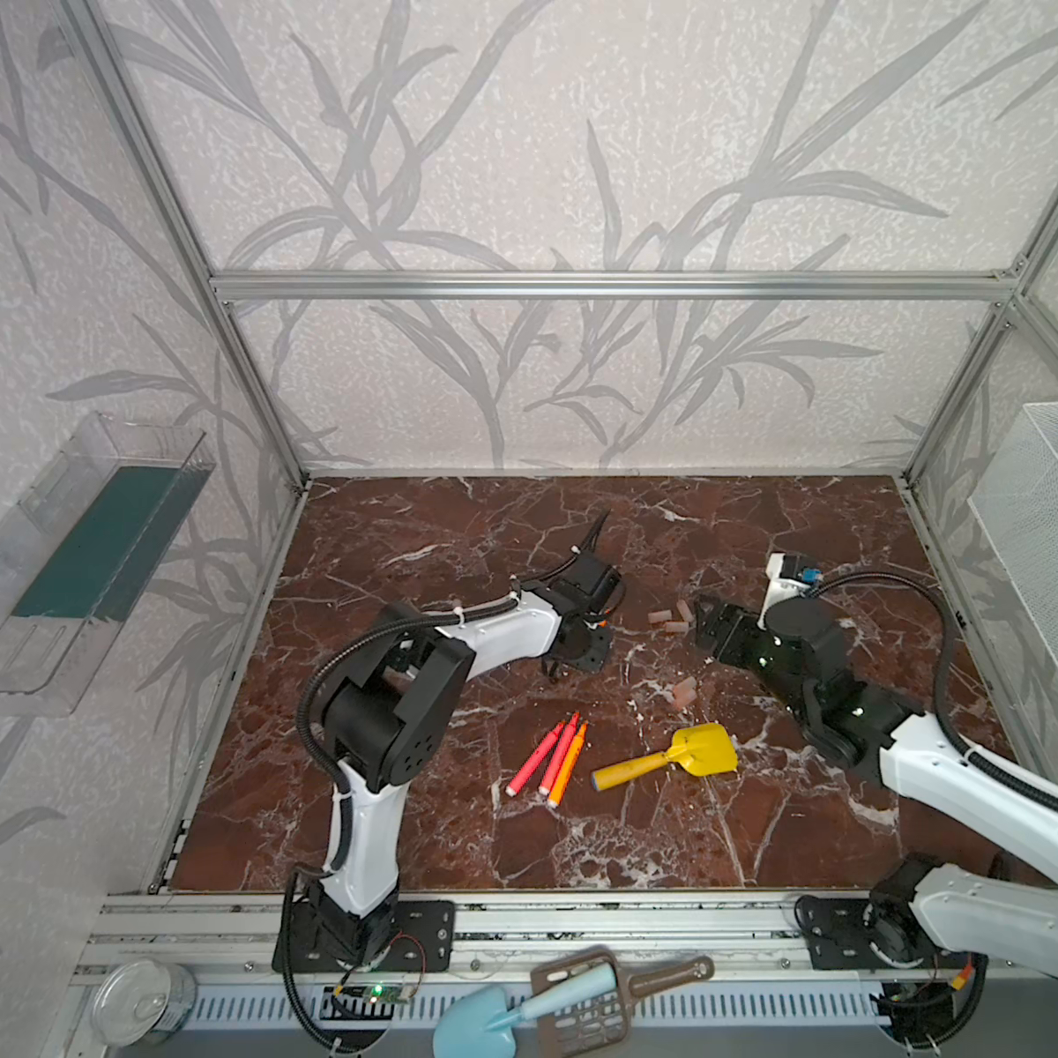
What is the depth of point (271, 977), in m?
0.727
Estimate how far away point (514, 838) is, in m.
0.830
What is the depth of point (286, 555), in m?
1.127
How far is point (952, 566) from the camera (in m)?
1.164
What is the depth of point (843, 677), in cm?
62.6
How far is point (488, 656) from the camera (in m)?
0.609
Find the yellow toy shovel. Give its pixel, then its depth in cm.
(704, 749), 89.8 cm
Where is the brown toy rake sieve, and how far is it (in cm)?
(553, 971), 72.9 cm
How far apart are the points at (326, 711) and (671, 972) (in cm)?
47.6
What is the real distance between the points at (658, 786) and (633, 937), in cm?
17.7
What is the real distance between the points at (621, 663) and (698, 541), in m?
0.284
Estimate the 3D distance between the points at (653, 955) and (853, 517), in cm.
78.8
